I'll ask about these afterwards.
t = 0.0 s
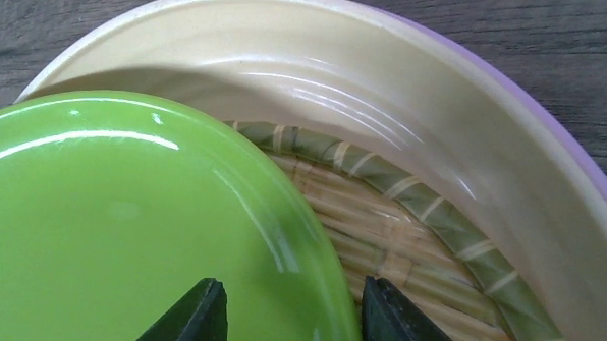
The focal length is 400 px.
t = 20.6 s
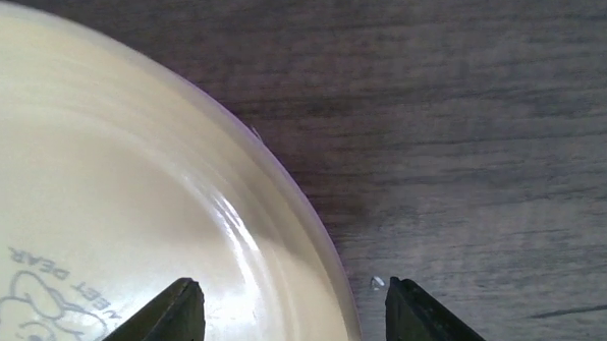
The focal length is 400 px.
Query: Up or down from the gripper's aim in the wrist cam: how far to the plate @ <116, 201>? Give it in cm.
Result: 1.1 cm up
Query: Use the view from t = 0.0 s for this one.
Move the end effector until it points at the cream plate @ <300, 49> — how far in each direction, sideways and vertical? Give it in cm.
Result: 0.1 cm to the right; 5.4 cm up
